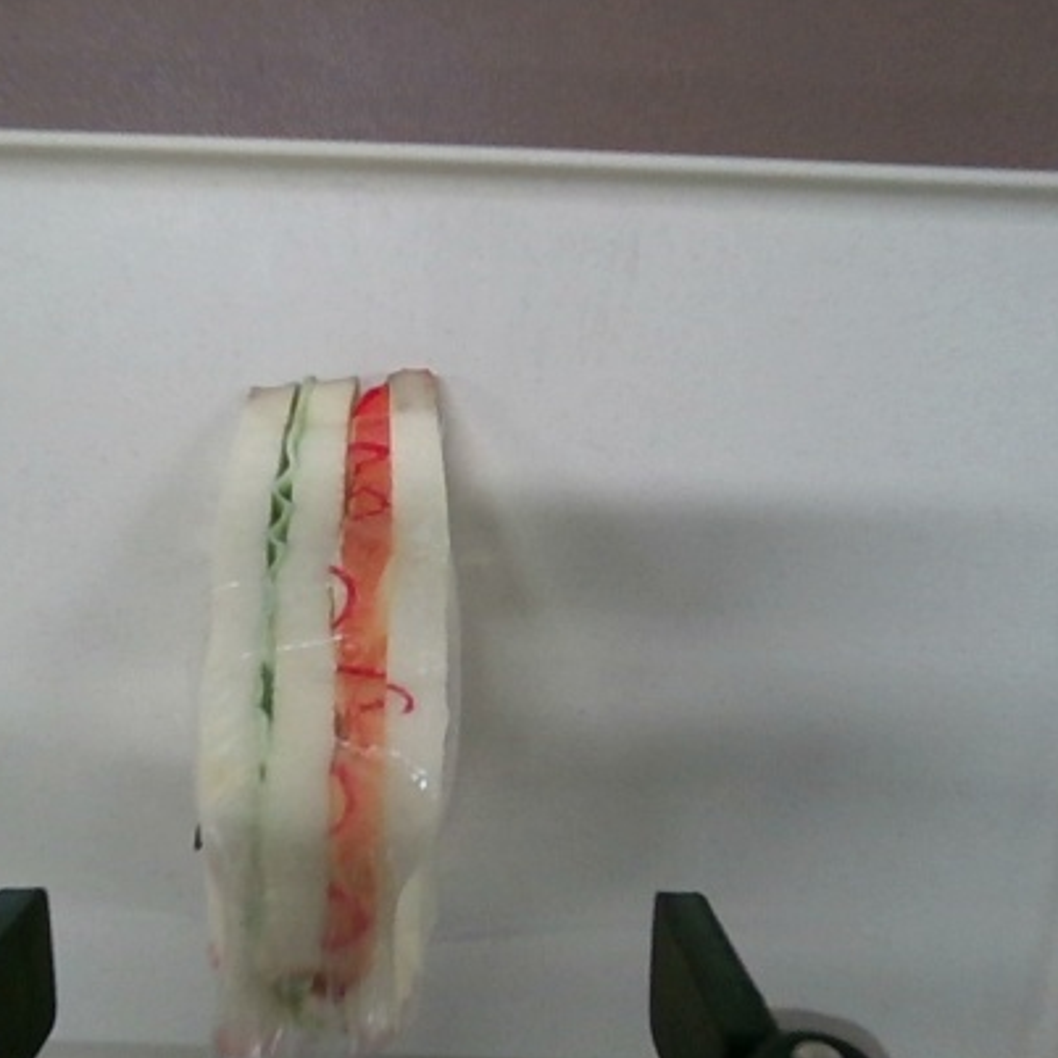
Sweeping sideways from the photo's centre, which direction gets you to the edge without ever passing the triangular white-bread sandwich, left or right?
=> right
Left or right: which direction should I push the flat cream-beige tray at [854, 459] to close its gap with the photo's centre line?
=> left
